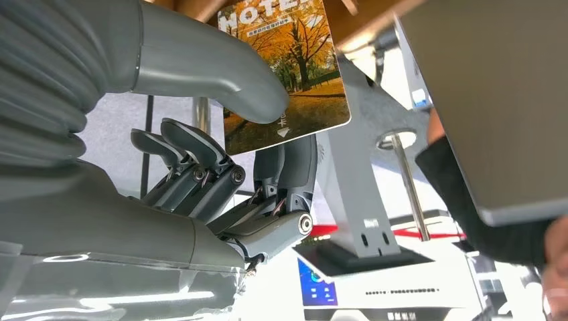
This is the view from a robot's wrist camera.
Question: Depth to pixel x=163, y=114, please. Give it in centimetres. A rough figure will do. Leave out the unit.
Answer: 189

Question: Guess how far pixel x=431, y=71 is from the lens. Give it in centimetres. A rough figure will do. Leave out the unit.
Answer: 21

